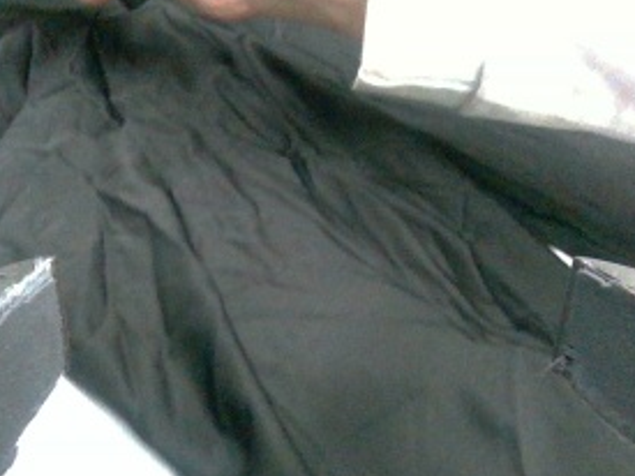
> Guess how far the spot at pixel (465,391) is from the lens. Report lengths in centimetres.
Approximately 16.4 cm.
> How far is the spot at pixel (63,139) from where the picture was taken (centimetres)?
Approximately 19.6 cm.
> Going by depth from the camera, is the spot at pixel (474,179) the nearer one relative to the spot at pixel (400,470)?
No.
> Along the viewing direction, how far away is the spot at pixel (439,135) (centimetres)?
Approximately 27.6 cm.
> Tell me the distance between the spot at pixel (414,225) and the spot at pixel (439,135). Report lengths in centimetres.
Approximately 7.8 cm.
